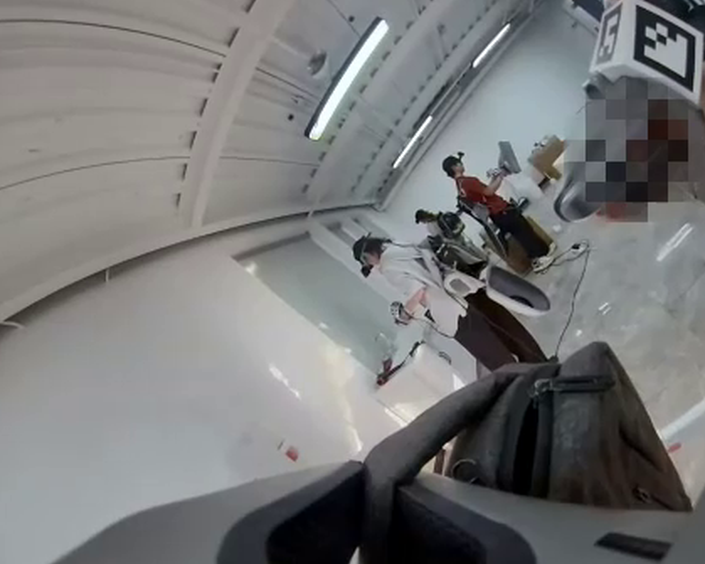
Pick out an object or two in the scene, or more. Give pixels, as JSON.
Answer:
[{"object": "backpack", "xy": [566, 438]}]

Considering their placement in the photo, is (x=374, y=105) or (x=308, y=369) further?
(x=374, y=105)

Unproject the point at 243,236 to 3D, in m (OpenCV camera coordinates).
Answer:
(-1.072, -0.472, 2.427)

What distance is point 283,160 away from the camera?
2554 mm

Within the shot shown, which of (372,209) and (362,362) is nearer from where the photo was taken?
(362,362)

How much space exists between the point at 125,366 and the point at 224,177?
5.345 ft

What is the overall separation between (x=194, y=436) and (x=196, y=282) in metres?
1.115

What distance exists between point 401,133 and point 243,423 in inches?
185.53

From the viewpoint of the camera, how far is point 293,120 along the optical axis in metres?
2.274

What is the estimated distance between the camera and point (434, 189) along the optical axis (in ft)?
15.102

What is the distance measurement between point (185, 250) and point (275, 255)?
0.973 meters

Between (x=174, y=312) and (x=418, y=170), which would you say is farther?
(x=418, y=170)

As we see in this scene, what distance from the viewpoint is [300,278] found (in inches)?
102.34

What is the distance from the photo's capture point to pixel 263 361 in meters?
1.497

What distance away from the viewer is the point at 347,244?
3.458m

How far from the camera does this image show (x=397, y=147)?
172.87 inches

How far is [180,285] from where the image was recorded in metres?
1.594

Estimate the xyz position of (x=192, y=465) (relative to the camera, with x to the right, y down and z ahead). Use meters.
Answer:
(-0.738, 0.792, 0.840)
